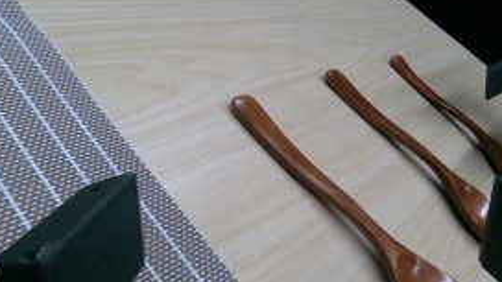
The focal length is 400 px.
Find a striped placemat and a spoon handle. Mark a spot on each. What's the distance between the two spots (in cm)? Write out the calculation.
Striped placemat: at (4, 137), depth ≈ 15.0 cm
Spoon handle: at (251, 115), depth ≈ 21.8 cm
Offset in the image plane ≈ 9.1 cm
Depth offset = 21.8 - 15.0 = 6.8 cm
Distance = √(offset in the image plane² + depth offset²) = √(9.1² + 6.8²) = 11.4 cm
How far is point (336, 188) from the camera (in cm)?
20.4
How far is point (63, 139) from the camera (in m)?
0.16
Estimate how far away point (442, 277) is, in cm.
18.5
